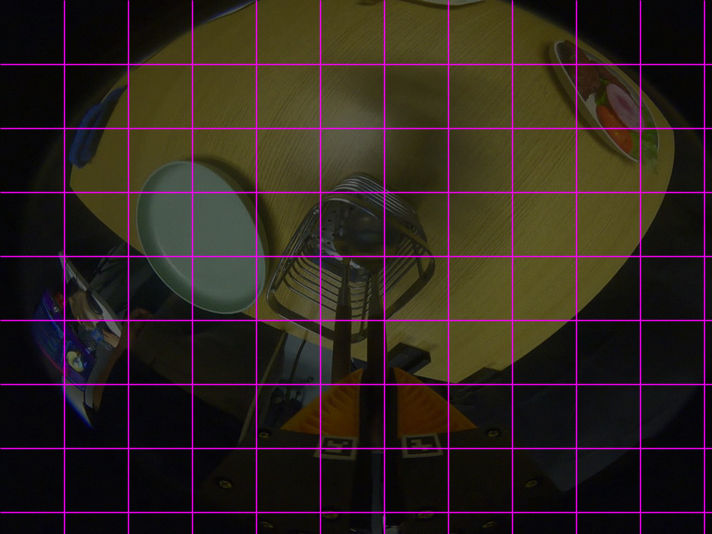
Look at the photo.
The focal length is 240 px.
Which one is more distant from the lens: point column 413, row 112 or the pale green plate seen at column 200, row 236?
The pale green plate seen at column 200, row 236

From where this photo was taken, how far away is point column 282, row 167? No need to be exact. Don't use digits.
Eight inches

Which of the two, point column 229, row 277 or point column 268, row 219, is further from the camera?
Point column 229, row 277

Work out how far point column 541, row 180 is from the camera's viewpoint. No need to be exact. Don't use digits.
Six inches

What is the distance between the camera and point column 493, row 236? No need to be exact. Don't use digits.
Eight inches

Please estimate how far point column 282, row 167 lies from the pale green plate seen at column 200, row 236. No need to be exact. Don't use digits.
Five inches

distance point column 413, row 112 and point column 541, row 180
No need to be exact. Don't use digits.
Five inches

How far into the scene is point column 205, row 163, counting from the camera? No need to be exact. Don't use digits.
Seven inches

